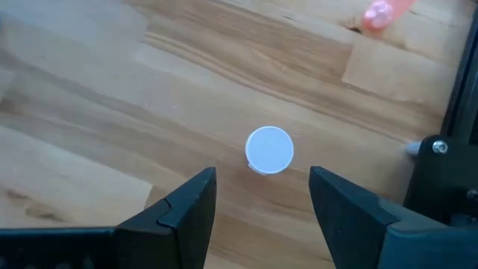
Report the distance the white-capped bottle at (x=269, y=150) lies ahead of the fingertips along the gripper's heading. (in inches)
0.9in more.
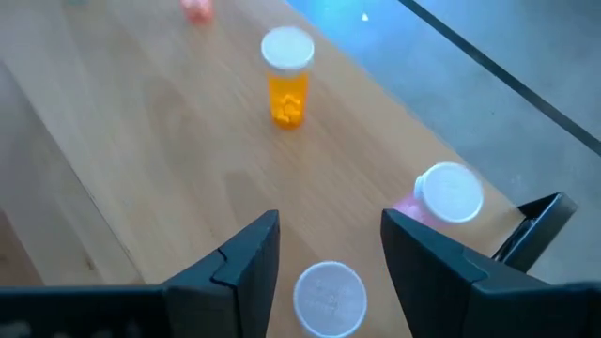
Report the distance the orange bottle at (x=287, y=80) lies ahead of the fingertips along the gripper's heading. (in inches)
2.5in more.
